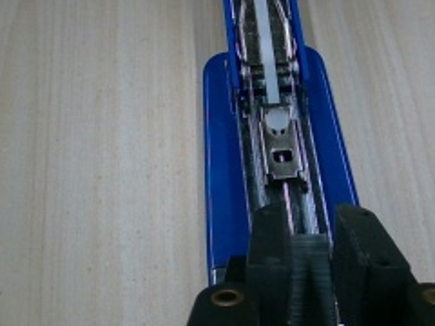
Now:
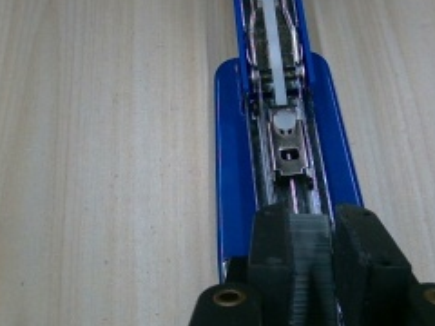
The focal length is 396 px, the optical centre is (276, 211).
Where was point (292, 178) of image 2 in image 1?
[286, 181]
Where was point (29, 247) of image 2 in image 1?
[7, 253]
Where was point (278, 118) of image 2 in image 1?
[270, 117]
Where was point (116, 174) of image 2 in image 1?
[100, 176]
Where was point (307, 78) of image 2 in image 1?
[300, 75]
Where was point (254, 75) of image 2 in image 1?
[245, 71]
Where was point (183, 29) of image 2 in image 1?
[170, 22]
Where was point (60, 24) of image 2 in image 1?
[38, 15]
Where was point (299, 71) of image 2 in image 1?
[293, 67]
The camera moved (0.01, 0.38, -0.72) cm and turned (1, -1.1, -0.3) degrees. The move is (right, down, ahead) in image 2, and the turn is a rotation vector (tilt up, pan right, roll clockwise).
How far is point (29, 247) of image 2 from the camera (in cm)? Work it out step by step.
Match in image 1: (7, 253)
Lens distortion: small
Corrected for the turn = (7, 253) rotated by (-1, 1.1, 0.3) degrees = (17, 258)
Parallax in x = 17 - 29 = -12 px
Pixels from centre = 17 - 276 = -259 px
Depth = (focal length × move right - pixels from centre × move ahead) / parallax = (396 × 0.01 - (-259) × (-0.72)) / (-12) = (3.96 - 186.48) / (-12) = -182.52 / (-12) = 15.2 cm
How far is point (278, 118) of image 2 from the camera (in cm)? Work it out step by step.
Match in image 1: (270, 117)
Lens distortion: small
Corrected for the turn = (270, 117) rotated by (-1, 1.1, 0.3) degrees = (278, 124)
Parallax in y = 124 - 118 = 6 px, too small to triangulate
Depth ≈ 13.1 cm
